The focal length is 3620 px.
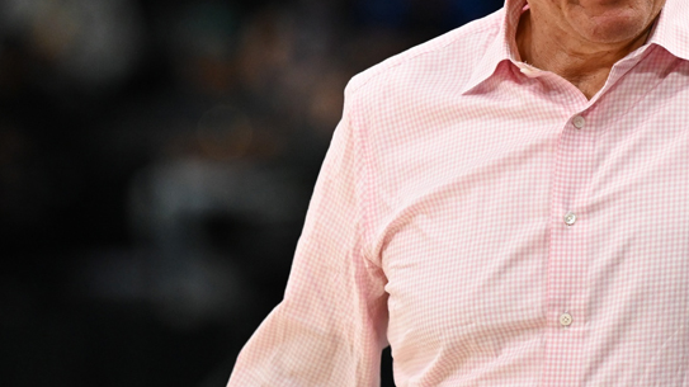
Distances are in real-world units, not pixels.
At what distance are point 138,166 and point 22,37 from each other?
800 millimetres

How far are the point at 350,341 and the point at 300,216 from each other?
9.24 metres

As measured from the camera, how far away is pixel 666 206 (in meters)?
4.52

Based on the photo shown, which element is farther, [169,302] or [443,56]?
[169,302]

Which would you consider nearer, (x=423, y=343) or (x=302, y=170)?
(x=423, y=343)

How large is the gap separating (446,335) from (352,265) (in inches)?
13.6

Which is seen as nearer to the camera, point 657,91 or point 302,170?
point 657,91

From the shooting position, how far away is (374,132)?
5.06m

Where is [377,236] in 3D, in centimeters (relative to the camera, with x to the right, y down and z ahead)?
(4, 6, 493)

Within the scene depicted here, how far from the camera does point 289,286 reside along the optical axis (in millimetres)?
5197

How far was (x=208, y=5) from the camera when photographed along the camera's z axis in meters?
17.1

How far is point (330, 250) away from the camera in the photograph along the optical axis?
5.06 meters

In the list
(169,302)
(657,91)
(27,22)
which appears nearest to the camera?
(657,91)

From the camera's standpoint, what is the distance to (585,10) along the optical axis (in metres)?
4.73

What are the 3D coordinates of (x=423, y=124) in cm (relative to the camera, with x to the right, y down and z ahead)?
(11, -9, 499)

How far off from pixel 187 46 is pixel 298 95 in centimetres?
158

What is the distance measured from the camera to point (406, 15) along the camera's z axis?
52.8 ft

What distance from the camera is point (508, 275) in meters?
4.64

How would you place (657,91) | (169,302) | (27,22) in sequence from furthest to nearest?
(27,22)
(169,302)
(657,91)

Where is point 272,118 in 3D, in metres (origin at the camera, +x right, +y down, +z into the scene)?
(-0.31, -0.32, 15.28)

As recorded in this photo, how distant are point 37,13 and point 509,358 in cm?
1261

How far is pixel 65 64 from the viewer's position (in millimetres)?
16860

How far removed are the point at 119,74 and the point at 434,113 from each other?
12.2 m
